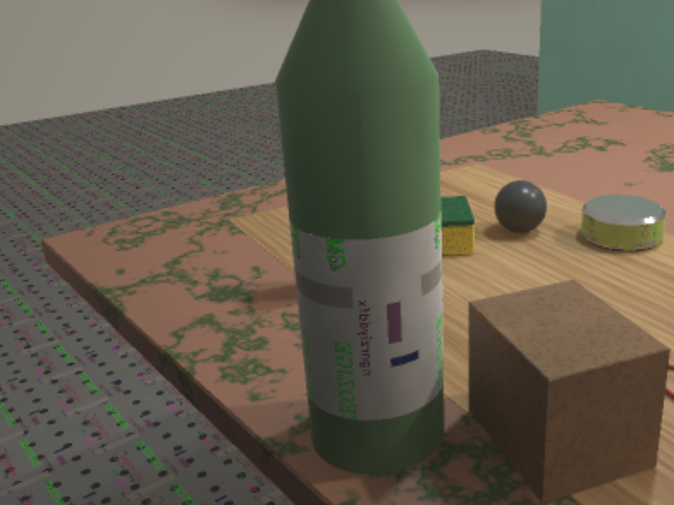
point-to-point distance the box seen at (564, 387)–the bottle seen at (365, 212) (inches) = 5.6
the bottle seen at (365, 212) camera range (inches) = 15.2
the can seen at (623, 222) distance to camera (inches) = 27.9
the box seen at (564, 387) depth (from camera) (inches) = 15.2
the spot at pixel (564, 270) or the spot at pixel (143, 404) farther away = spot at pixel (143, 404)
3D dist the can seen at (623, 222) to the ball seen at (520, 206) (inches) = 4.2
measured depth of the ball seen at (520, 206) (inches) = 29.6
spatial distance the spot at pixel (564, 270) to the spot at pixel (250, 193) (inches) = 17.3
